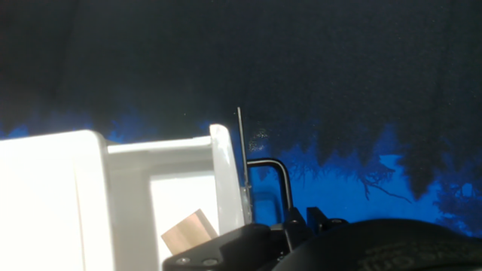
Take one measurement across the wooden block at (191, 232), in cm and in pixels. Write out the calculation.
Real size ~ 3.3 cm
Edges: (169, 248), (208, 222)
Size in the image = sqrt((208 - 169)**2 + (248 - 222)**2) = 47 px
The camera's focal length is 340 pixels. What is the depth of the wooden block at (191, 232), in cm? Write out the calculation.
Depth = focal length * real size / size in the image = 340 * 3.3 / 47 = 23.9 cm
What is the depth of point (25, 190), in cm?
18.6
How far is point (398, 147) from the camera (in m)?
0.382
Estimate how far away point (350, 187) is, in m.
0.378
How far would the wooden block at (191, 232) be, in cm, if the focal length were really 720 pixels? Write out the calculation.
Depth = focal length * real size / size in the image = 720 * 3.3 / 47 = 50.6 cm
